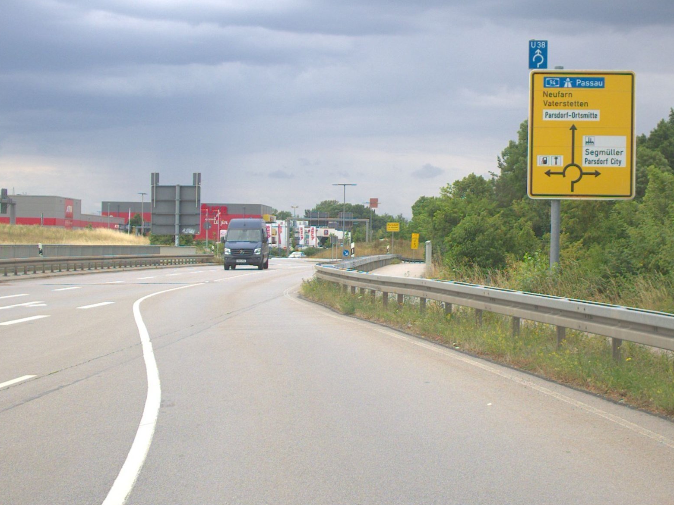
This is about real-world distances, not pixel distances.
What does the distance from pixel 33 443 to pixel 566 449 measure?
12.7 feet

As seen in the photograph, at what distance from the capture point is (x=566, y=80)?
32190 mm

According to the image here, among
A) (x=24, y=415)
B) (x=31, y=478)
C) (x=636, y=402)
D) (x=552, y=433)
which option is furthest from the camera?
(x=636, y=402)

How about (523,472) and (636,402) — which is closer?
(523,472)

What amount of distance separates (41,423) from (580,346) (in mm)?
8519

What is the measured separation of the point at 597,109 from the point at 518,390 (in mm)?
18603

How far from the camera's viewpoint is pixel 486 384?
14.9 meters

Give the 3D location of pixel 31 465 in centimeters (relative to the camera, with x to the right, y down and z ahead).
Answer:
(-201, 140, 974)

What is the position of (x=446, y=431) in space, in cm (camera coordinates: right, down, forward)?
(85, 138, 1143)

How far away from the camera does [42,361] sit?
17781 mm

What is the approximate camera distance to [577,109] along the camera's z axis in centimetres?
3216

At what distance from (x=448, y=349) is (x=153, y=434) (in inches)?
332

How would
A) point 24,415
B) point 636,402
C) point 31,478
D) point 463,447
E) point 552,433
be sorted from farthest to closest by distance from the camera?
point 636,402 > point 24,415 > point 552,433 > point 463,447 > point 31,478

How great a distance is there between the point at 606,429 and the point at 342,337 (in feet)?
33.0

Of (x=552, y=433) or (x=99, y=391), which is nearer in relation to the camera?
(x=552, y=433)

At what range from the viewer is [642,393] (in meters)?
13.5

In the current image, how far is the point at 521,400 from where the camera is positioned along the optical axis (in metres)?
13.6

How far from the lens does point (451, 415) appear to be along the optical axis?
12.5 meters

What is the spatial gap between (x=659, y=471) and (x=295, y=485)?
238 centimetres

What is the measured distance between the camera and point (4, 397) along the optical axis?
13.9 metres

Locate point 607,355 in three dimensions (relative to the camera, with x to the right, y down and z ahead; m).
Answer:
(2.80, 1.06, 15.32)

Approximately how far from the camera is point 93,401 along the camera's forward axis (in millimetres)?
13435
